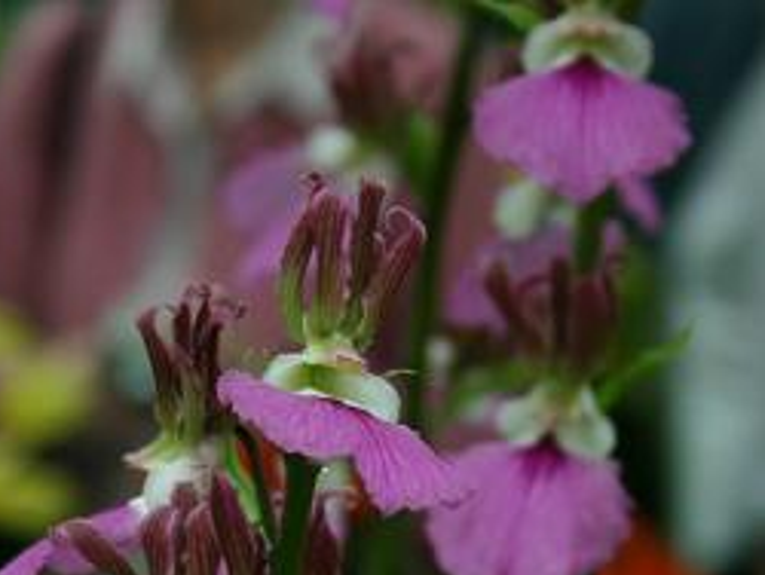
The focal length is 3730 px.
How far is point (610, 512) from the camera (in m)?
0.534
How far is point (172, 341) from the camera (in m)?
0.479
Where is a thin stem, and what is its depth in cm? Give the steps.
Position in the image: (442, 212)
Endpoints: (411, 423), (469, 16)
Span in pixels = sqrt((469 - 411)^2 + (423 - 16)^2) = 411 px
Physical span ≈ 6.7 cm
Depth = focal length * physical span / span in pixels = 3730 * 6.7 / 411 = 60.8 cm
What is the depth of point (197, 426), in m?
0.483
